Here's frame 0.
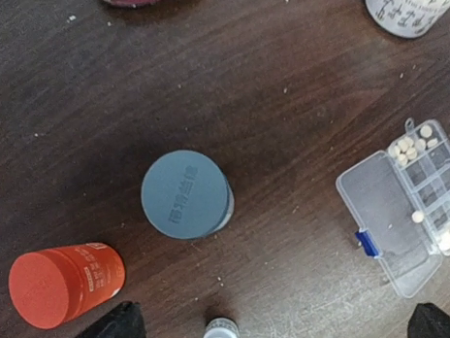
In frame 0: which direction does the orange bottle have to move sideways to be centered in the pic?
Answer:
right
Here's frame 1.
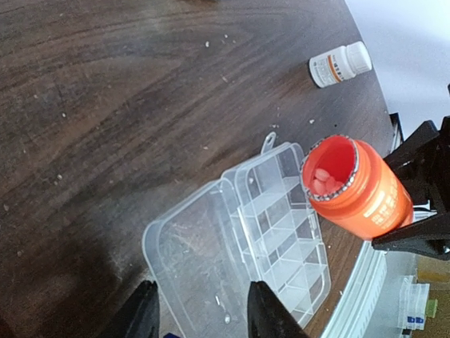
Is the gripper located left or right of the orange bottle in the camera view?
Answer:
left
